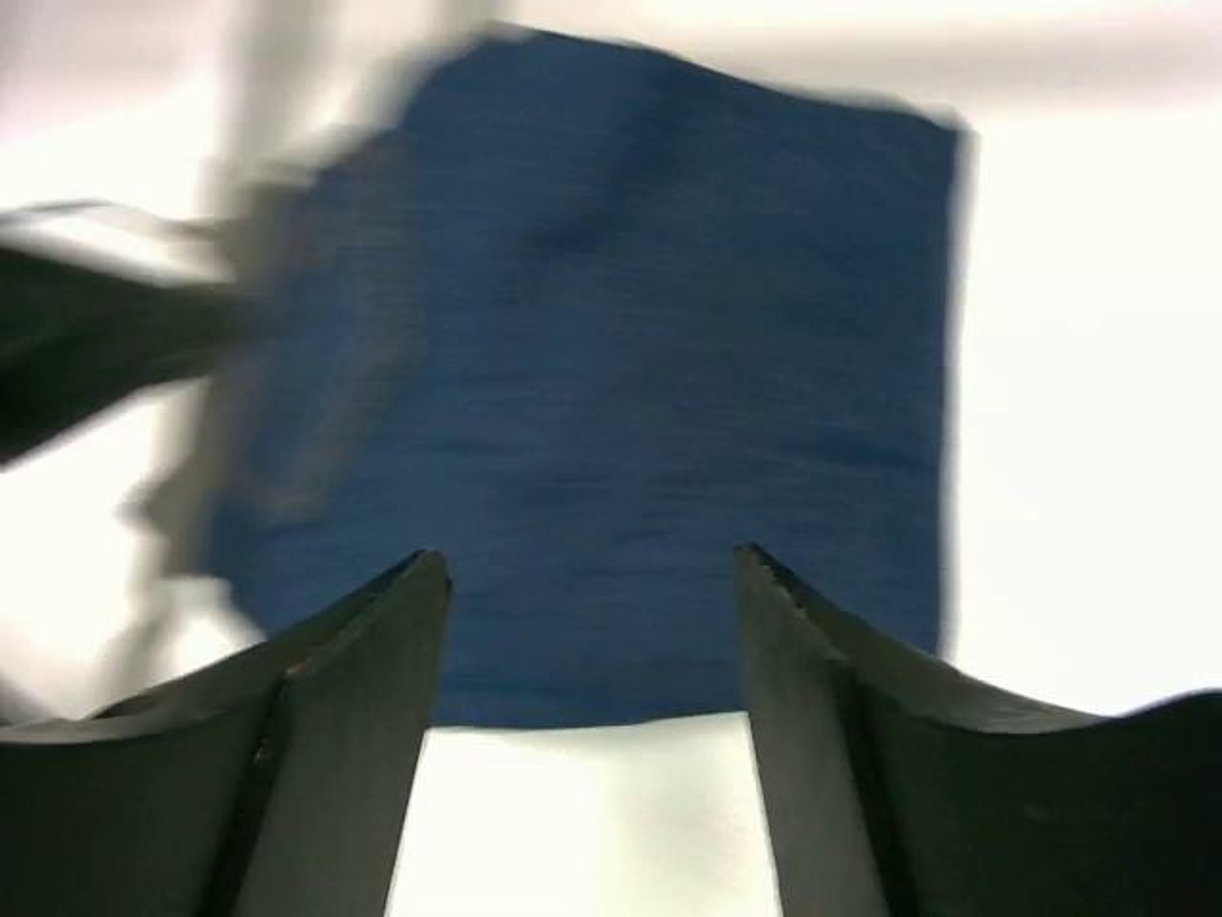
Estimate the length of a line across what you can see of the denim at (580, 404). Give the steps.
Physical size ~ 30.3 cm
Opposite edges: (567, 726), (595, 43)
Size in the image = sqrt((595 - 567)**2 + (726 - 43)**2) = 684 px
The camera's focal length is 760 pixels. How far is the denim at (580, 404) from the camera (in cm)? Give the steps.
Depth = focal length * physical size / size in the image = 760 * 30.3 / 684 = 33.7 cm
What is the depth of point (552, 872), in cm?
33.6
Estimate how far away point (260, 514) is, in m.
0.40
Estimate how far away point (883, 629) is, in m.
0.28
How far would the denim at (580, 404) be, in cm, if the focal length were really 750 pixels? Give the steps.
Depth = focal length * physical size / size in the image = 750 * 30.3 / 684 = 33.2 cm
